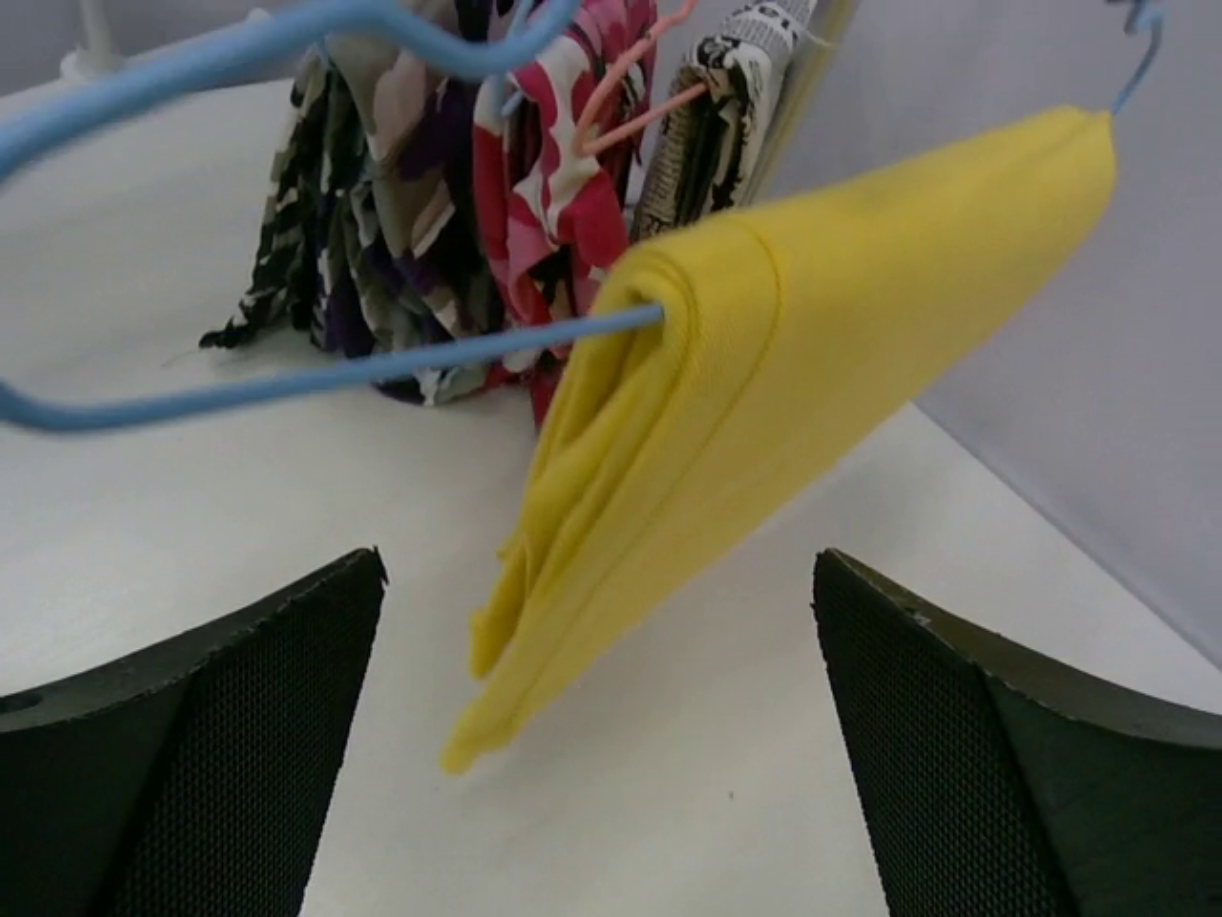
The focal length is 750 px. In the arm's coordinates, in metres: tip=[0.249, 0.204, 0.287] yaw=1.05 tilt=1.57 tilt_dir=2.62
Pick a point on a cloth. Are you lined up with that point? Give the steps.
Cloth: pixel (694, 421)
Spot straight below the gripper: (447, 867)
Offset right in the image: about 0.026 m
Offset up in the image: about 0.046 m
Image right, in the arm's axes = (cos(yaw), sin(yaw)) = (cos(1.05), sin(1.05)) = (0.498, 0.867)
Image up, in the arm's axes = (-sin(yaw), cos(yaw)) = (-0.867, 0.498)
Move = offset right * image right + offset up * image up = 0.026 * (0.498, 0.867) + 0.046 * (-0.867, 0.498) = (-0.027, 0.045) m
Goal = tip + move = (0.249, 0.204) + (-0.027, 0.045) = (0.222, 0.249) m
Length of the move = sqrt((-0.027)^2 + 0.045^2) = 0.052 m
Lined up (within 0.02 m)? 0.052 >= 0.02, so no
